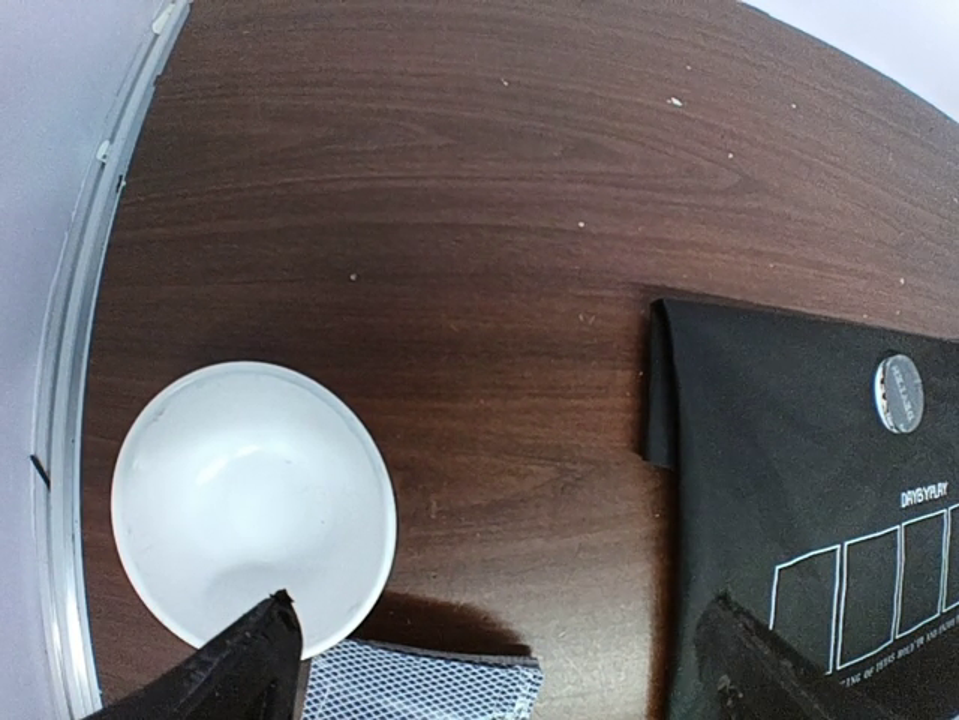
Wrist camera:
The white bowl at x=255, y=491 lies to the gripper's left.
Moving straight along its axis, the tool tip reaches the level of the white bowl after 0.100 m.
